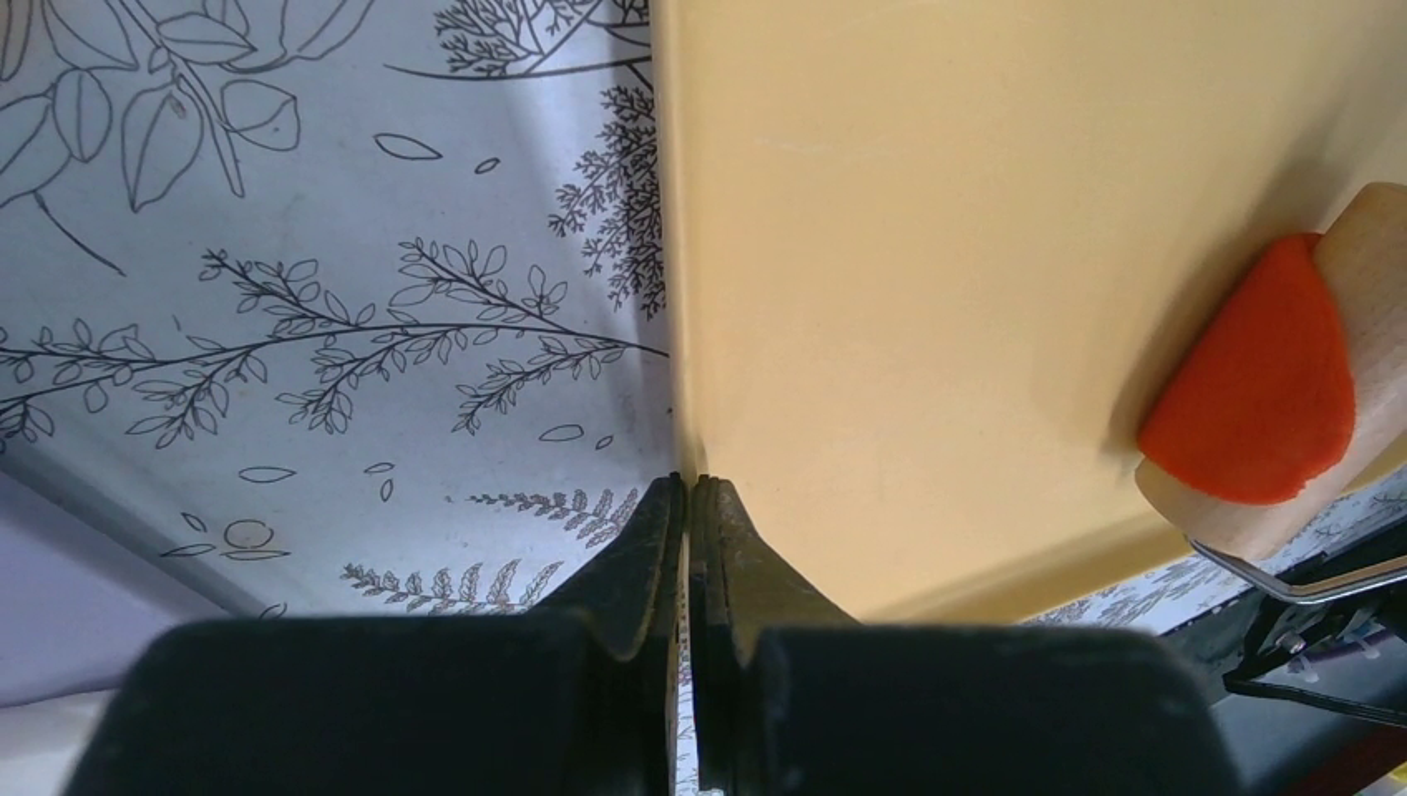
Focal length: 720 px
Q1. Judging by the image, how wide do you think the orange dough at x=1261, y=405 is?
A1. Roughly 1.6 inches.

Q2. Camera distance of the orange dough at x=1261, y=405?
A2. Roughly 6.8 inches.

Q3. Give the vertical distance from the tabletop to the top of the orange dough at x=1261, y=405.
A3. Roughly 1.7 inches.

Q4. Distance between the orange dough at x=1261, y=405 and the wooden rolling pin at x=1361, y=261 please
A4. Roughly 1.5 inches.

